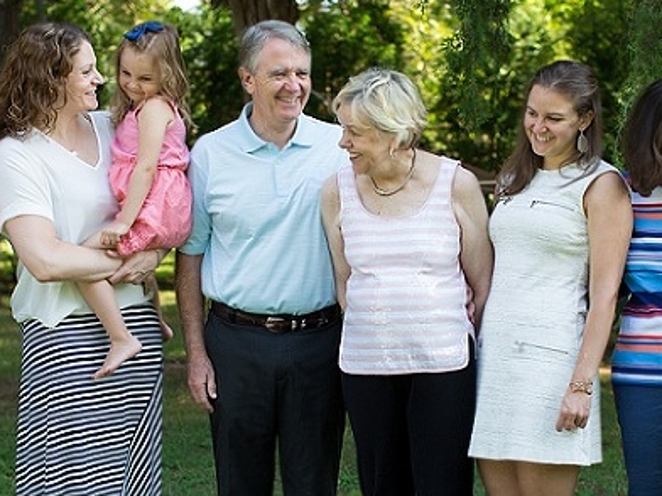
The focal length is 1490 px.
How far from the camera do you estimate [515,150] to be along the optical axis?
4.06 metres

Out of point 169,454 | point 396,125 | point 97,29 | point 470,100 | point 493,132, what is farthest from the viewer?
point 97,29

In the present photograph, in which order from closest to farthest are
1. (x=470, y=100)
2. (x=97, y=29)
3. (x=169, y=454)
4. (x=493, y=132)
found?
(x=470, y=100) → (x=169, y=454) → (x=493, y=132) → (x=97, y=29)

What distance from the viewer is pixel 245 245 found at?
13.7 feet

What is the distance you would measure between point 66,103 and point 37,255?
0.45 metres

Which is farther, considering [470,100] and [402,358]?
[470,100]

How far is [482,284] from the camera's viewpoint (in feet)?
13.3

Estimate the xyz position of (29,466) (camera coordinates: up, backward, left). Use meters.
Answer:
(-0.61, -4.16, 0.85)

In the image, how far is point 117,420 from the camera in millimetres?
4157

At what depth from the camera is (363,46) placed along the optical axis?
16465 mm

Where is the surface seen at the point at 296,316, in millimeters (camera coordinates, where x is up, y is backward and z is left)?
(-192, -4172, 97)

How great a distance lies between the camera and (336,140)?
4.30 metres

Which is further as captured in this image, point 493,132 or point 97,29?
point 97,29

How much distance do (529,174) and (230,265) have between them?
87 cm

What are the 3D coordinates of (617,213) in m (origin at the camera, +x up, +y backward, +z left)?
(0.09, -3.80, -0.73)

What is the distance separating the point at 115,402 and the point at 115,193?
1.92 feet

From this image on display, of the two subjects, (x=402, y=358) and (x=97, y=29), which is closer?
(x=402, y=358)

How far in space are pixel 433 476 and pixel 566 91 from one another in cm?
110

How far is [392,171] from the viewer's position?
4.00 metres

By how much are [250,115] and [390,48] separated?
1230cm

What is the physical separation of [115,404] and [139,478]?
0.77 ft

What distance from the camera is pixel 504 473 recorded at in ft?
13.1

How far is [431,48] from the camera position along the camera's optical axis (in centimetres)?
1603
